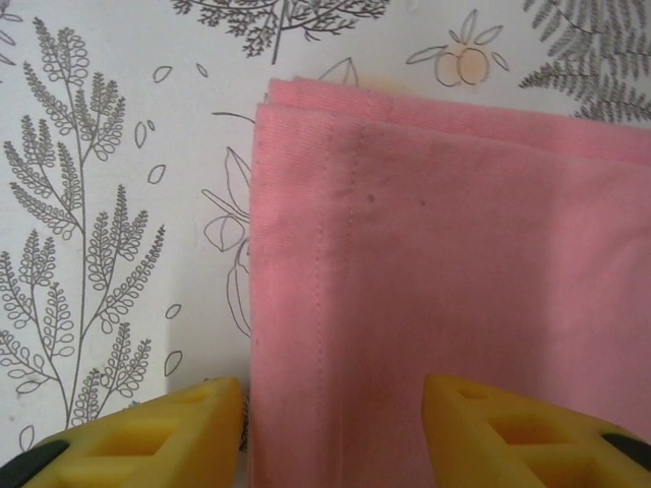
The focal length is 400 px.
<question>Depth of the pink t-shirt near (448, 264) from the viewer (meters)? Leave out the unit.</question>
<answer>0.107</answer>
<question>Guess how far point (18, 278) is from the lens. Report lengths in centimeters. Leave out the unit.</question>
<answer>9.2</answer>
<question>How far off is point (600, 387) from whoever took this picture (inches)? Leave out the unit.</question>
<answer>4.7</answer>
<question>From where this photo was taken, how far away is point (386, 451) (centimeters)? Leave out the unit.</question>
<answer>10.5</answer>
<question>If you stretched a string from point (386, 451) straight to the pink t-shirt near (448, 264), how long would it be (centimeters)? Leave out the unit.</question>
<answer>5.3</answer>
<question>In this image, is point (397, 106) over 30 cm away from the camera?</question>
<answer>No.</answer>
